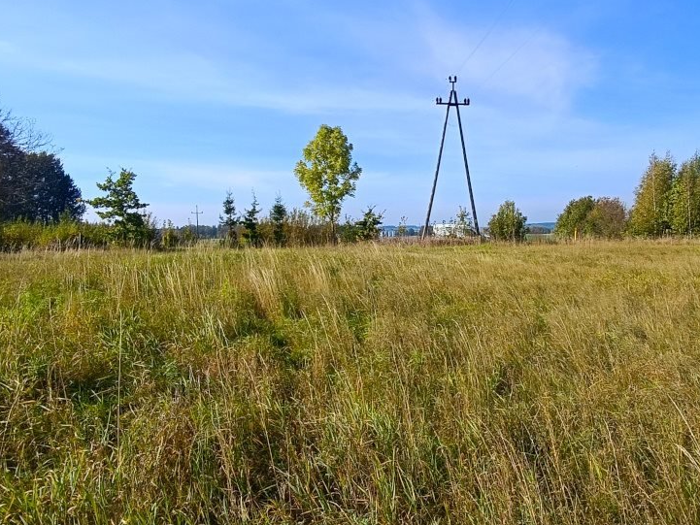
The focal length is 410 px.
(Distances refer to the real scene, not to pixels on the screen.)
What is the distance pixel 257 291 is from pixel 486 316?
9.26ft

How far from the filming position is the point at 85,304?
4677 mm

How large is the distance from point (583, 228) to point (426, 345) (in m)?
36.1

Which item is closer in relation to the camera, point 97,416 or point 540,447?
point 540,447

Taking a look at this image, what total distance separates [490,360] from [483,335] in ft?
1.98

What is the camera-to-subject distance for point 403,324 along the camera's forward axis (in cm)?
410

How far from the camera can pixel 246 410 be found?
2576mm

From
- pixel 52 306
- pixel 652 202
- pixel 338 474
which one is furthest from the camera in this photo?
pixel 652 202

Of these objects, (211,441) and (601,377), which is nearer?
(211,441)

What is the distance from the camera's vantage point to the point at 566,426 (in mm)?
2213

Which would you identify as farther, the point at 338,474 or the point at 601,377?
the point at 601,377

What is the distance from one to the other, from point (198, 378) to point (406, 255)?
22.0 feet

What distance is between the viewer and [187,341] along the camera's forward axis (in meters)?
3.78

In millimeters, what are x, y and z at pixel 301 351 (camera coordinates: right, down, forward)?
(-384, 774, 3654)

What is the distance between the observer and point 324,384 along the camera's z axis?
294 centimetres

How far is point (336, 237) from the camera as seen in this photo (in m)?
17.0

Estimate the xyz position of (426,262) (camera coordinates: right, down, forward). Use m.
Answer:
(1.60, 0.00, 8.01)

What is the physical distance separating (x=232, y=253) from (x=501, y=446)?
7.08m

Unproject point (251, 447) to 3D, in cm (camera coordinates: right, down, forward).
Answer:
(-50, 99, 230)

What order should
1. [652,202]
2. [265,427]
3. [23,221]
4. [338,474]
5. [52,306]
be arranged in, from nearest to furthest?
[338,474] → [265,427] → [52,306] → [23,221] → [652,202]

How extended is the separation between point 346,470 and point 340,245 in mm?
10542

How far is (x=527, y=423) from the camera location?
2.36 metres

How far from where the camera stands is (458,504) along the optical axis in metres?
1.79
